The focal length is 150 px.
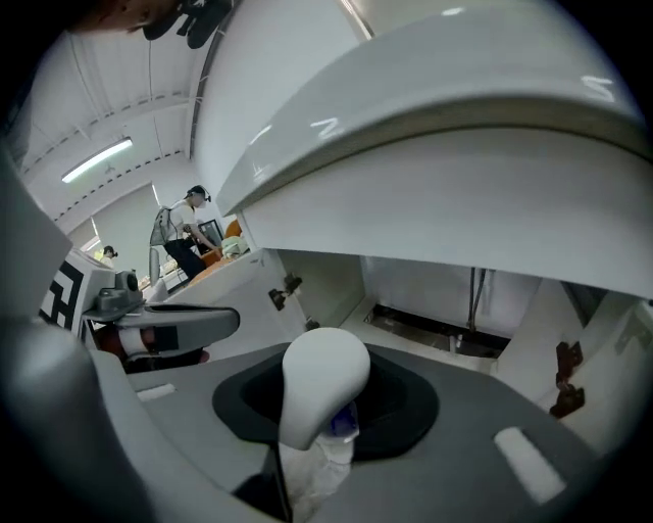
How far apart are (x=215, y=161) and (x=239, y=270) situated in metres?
2.093

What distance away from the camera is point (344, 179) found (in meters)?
0.110

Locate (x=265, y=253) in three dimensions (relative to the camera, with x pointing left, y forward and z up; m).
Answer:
(0.134, 0.326, 0.025)

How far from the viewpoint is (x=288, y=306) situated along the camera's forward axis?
390 mm

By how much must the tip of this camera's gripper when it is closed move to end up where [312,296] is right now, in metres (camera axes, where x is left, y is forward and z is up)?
(0.037, 0.377, -0.047)

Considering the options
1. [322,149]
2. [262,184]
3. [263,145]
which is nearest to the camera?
[322,149]

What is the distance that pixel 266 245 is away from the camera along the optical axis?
28.9 centimetres

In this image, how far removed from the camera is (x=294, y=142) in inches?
3.58

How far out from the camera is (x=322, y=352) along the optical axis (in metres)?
0.074

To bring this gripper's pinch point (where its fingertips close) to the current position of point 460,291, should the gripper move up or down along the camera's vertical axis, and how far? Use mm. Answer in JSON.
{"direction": "down", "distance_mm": 48}

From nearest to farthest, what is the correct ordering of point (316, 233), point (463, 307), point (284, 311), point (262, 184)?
point (262, 184), point (316, 233), point (284, 311), point (463, 307)

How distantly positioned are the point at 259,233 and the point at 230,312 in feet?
0.608

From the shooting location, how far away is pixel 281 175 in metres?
0.123

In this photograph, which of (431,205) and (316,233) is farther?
(316,233)

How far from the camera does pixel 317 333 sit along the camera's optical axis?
0.282 ft

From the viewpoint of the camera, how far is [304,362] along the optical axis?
71 mm

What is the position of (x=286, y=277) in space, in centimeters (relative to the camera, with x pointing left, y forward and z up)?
(10.7, 40.0, -3.2)

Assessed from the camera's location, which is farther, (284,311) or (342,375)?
(284,311)

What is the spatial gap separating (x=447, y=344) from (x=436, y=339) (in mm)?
57

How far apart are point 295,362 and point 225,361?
1.40 inches

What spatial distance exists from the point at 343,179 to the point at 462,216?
8.7cm

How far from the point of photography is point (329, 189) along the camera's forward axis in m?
0.127

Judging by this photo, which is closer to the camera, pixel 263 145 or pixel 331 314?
pixel 263 145

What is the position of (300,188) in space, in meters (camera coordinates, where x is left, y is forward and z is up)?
(0.027, 0.149, 0.079)

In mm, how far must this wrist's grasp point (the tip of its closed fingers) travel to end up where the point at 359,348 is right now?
41

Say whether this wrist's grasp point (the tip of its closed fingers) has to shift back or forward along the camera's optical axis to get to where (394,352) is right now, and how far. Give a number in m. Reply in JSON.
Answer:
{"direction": "back", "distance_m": 0.030}

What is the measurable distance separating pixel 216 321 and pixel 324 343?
0.109 meters
